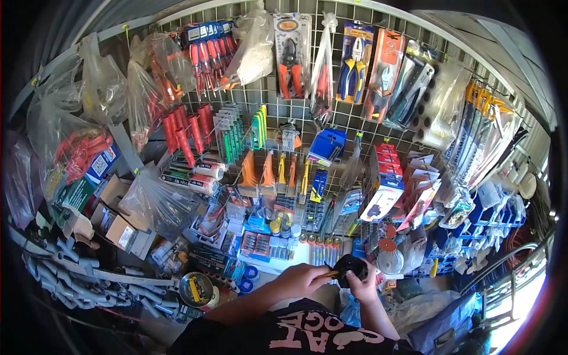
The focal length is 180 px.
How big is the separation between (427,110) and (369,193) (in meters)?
0.340

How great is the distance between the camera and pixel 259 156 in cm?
80.1

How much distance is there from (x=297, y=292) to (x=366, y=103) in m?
0.554

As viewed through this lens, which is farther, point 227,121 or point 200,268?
point 200,268

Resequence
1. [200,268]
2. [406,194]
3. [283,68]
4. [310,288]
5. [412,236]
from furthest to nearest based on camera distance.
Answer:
1. [200,268]
2. [412,236]
3. [406,194]
4. [283,68]
5. [310,288]

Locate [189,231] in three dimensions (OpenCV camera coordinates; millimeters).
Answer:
(-641, 393, 1061)

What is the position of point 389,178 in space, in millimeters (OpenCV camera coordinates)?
(317, 16, 487)

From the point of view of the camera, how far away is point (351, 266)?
35.0 centimetres

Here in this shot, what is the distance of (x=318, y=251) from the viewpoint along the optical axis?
47.39 inches

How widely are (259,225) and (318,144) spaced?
2.448ft

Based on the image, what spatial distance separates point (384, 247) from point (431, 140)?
26.15 inches

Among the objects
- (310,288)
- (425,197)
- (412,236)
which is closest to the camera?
(310,288)

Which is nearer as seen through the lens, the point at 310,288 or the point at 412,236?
the point at 310,288

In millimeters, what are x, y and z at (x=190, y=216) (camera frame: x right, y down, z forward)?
(-470, 216, 808)

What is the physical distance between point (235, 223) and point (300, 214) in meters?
0.476

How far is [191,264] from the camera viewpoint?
103.9cm

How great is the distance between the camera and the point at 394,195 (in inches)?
19.48

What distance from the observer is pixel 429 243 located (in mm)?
911

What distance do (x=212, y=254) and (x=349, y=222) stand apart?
0.936m

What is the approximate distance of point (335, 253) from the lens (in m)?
1.198

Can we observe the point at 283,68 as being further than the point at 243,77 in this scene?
Yes

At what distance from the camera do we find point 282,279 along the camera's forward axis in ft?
1.216

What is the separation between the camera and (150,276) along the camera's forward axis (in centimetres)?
77.9
